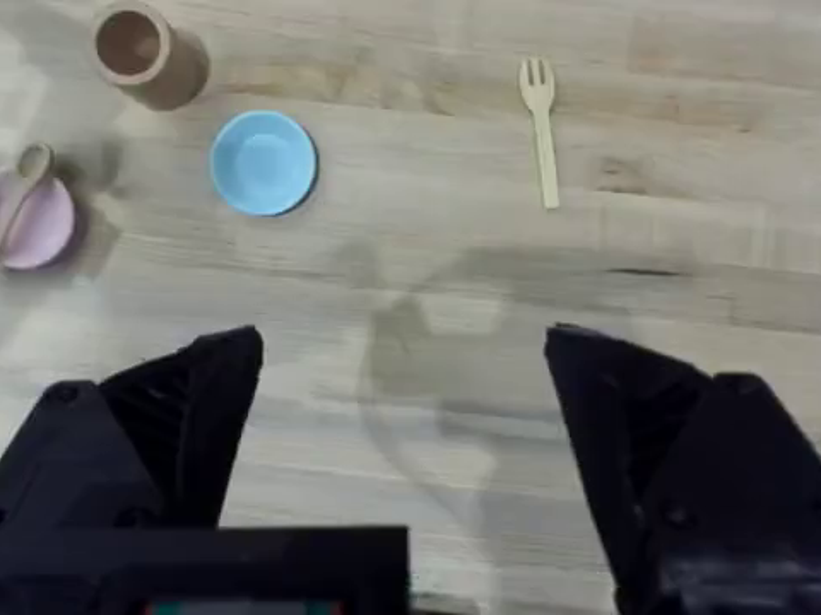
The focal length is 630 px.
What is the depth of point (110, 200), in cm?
48.3
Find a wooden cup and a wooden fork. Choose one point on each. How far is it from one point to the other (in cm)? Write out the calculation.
Wooden cup: pixel (144, 53), depth ~ 46.1 cm
Wooden fork: pixel (541, 123), depth ~ 47.4 cm
Difference across the image ~ 29.9 cm
Depth difference = 47.4 - 46.1 = 1.3 cm
Straight-line distance = sqrt(difference across the image**2 + depth difference**2) = sqrt(29.9**2 + 1.3**2) = 29.9 cm
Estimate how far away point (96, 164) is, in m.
0.482
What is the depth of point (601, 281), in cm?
48.1
